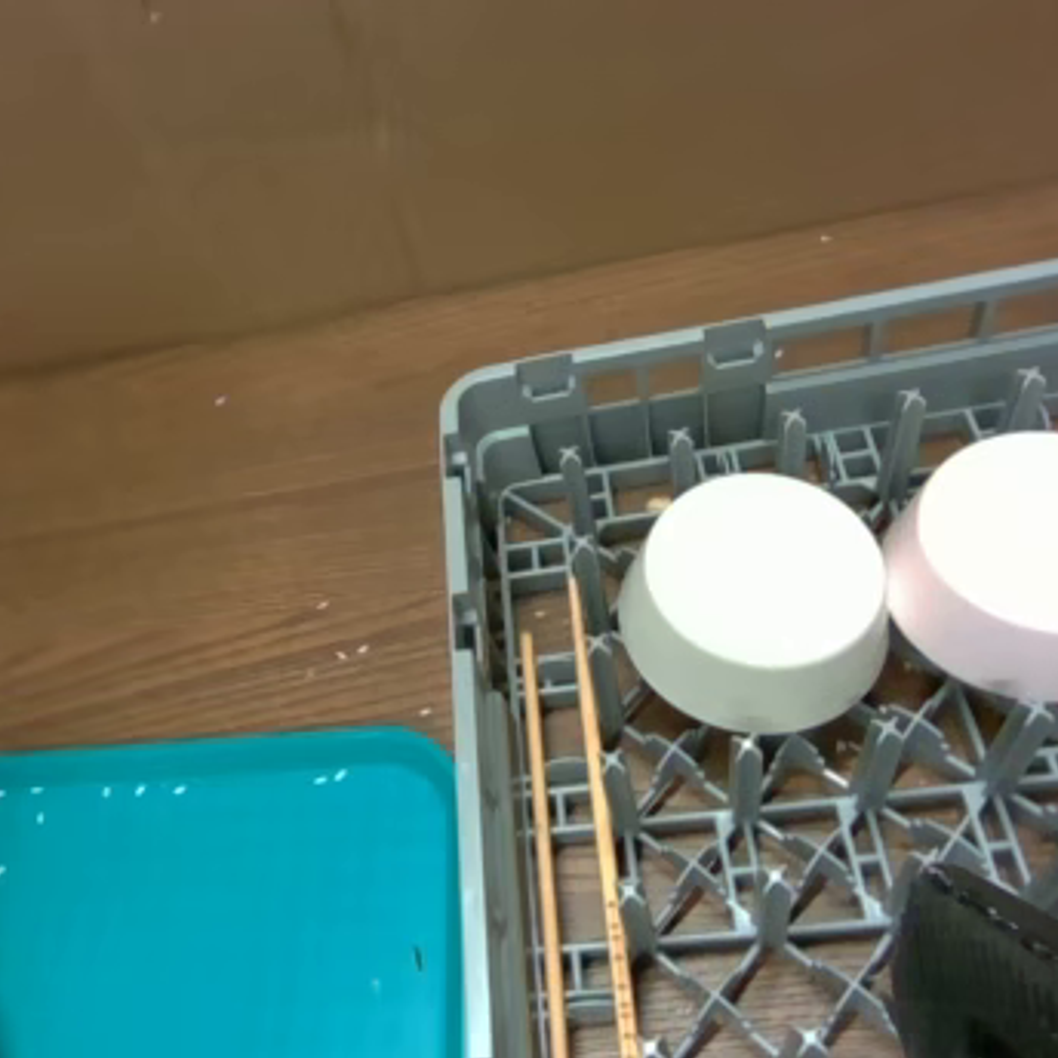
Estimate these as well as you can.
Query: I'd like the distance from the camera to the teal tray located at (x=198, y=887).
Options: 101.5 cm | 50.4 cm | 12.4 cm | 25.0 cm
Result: 50.4 cm
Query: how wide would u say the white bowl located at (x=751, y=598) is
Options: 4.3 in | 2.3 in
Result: 4.3 in
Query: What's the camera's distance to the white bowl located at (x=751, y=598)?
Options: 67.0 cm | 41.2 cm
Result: 41.2 cm
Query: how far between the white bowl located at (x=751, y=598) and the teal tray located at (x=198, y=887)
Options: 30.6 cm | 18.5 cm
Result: 30.6 cm
